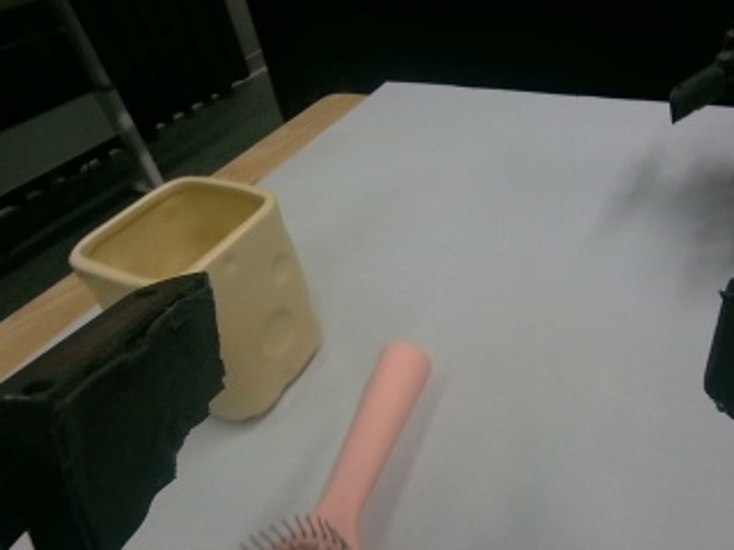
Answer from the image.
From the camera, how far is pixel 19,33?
150.5 cm.
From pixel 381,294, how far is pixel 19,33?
166.9 cm.
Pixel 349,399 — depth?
29.3 cm.
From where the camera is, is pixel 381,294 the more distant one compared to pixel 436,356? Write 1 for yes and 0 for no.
1
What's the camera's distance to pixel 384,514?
23.9 cm.
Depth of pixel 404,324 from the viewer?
33.0 cm.
